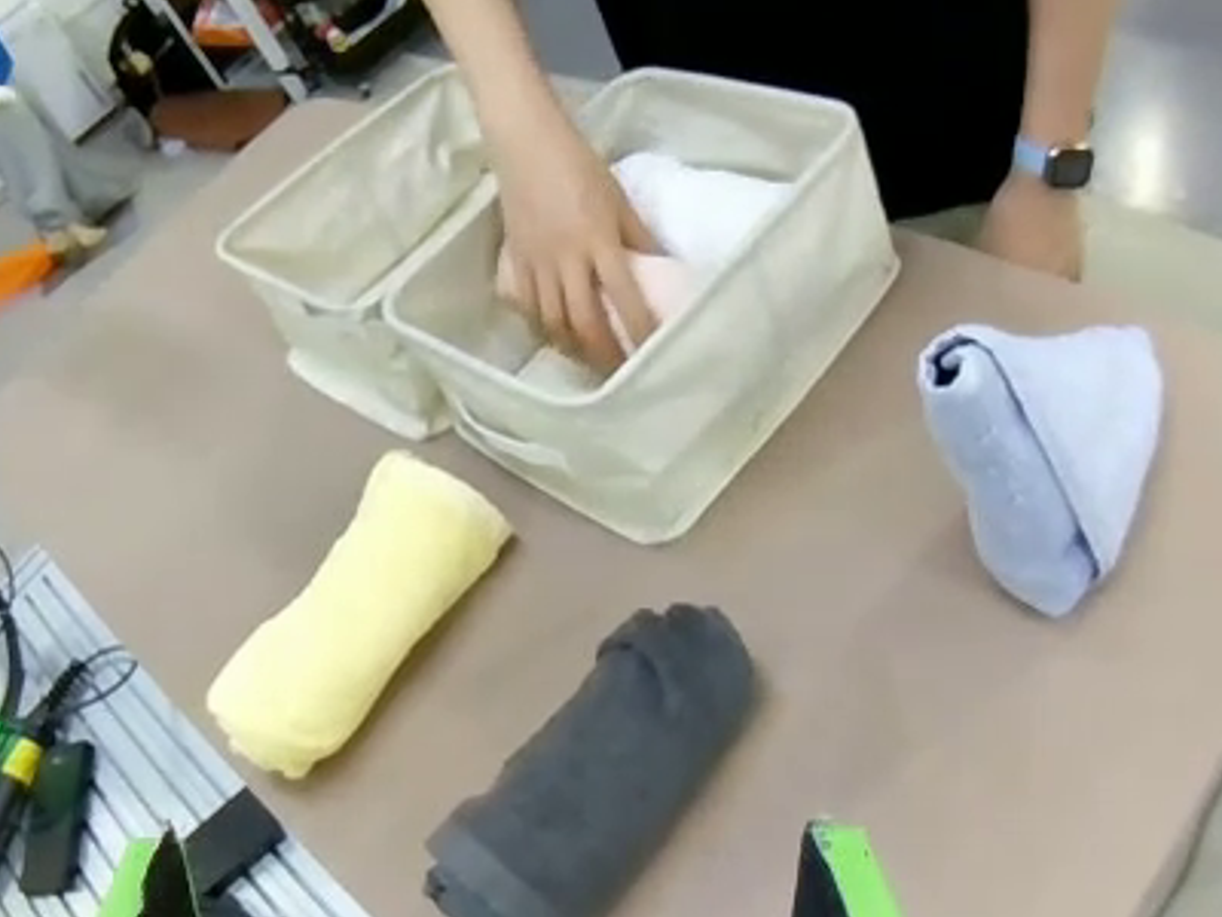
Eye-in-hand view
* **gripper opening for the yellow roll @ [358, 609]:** 0.08 meters
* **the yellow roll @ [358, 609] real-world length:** 0.22 meters
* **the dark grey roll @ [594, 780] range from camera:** 0.54 meters
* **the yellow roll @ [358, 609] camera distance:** 0.67 meters
